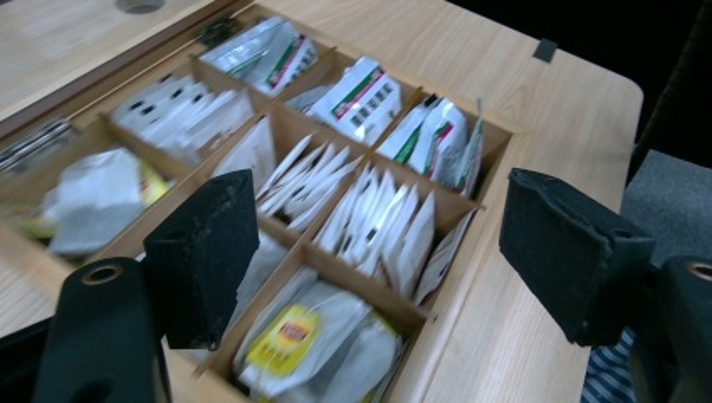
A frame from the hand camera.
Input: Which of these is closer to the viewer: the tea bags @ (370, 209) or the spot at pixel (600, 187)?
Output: tea bags @ (370, 209)
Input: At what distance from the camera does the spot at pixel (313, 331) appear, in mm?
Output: 160
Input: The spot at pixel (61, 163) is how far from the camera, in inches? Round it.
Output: 8
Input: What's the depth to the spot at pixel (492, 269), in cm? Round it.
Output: 26
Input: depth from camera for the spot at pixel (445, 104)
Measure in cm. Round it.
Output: 24
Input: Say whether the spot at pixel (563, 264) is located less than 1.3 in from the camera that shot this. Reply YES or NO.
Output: NO
